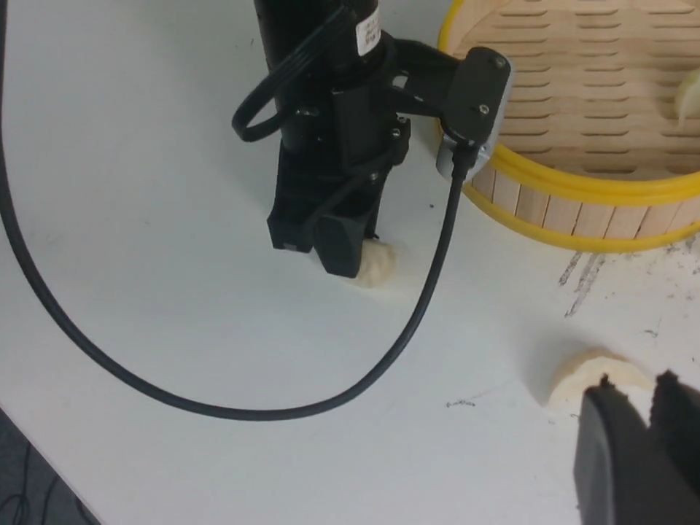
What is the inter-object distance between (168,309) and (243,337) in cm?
5.8

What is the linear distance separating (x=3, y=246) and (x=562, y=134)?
40.4cm

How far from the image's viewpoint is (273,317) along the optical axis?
0.43m

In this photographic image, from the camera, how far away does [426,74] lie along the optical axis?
32.3 cm

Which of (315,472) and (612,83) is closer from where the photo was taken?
(315,472)

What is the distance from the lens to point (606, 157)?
42.0 cm

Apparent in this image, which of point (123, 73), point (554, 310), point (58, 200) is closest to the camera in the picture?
point (554, 310)

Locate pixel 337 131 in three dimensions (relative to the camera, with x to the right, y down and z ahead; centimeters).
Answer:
(-0.6, -6.2, 31.6)

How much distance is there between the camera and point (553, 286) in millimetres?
412

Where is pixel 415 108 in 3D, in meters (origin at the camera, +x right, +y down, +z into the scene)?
(0.032, -0.075, 0.322)

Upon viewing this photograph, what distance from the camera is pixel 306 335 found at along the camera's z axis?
421 mm

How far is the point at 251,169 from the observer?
1.635 ft

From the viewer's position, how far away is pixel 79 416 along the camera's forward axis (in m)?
0.42

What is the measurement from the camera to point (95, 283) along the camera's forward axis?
0.47 meters

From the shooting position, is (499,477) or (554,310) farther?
(554,310)

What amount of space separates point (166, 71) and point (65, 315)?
22.9cm

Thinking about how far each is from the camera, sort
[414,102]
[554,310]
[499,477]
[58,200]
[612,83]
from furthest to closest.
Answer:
1. [58,200]
2. [612,83]
3. [554,310]
4. [499,477]
5. [414,102]

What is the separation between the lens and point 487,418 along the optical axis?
1.237ft

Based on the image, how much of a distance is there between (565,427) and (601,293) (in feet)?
0.29

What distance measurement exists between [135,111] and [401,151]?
0.29 m

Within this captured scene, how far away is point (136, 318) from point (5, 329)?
0.09 metres

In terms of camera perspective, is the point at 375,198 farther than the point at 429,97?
Yes

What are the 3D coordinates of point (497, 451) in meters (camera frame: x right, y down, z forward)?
(0.083, 0.106, 0.366)
